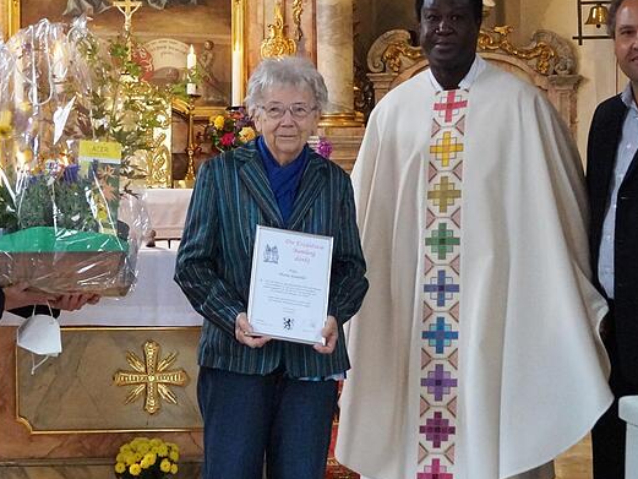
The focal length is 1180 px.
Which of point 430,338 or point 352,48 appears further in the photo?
point 352,48

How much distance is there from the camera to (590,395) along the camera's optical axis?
10.5 feet

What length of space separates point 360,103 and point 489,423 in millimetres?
5635

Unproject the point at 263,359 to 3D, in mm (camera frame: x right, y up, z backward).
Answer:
(-134, -291, -2850)

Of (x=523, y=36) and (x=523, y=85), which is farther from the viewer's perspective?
(x=523, y=36)

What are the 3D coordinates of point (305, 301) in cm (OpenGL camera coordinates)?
(-3, -15, -280)

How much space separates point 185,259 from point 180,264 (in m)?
0.02

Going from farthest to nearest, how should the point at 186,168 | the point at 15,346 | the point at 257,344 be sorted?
1. the point at 186,168
2. the point at 15,346
3. the point at 257,344

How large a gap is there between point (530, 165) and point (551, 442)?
779mm

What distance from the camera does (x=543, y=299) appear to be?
3.32m

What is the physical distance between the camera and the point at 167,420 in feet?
14.5

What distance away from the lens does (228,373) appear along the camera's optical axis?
2.89 metres

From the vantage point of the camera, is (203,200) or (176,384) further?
(176,384)

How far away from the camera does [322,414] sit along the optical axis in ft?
9.55

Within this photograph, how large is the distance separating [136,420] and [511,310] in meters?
1.67

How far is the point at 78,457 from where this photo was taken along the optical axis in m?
4.39

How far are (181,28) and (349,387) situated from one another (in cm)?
556

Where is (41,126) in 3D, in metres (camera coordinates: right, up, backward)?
(-0.67, 0.27, -2.84)

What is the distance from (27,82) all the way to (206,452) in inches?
40.3

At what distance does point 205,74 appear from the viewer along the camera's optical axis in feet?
27.7

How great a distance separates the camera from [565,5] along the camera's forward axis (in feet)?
29.2

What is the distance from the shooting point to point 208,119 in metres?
8.36

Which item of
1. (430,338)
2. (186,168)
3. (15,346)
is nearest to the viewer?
(430,338)
